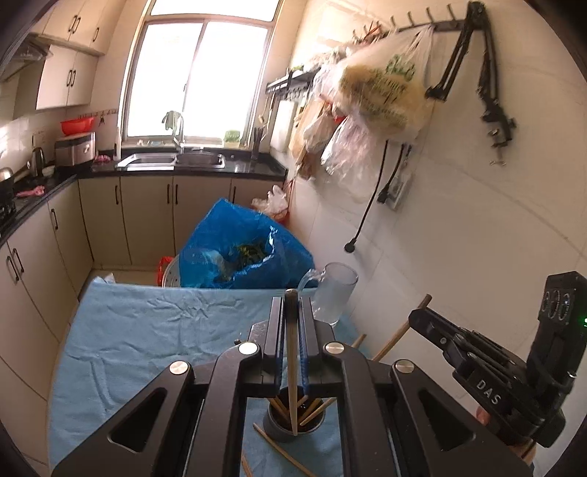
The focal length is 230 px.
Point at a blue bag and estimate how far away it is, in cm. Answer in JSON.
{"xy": [239, 250], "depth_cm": 81.8}
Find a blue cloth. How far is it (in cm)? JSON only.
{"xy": [146, 330], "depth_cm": 38.5}
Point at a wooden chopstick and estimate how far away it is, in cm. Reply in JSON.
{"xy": [292, 367], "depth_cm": 12.1}
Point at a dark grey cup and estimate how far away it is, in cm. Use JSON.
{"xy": [278, 431], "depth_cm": 23.9}
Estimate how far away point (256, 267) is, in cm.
63.1
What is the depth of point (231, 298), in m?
0.54
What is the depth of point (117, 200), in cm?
110.0
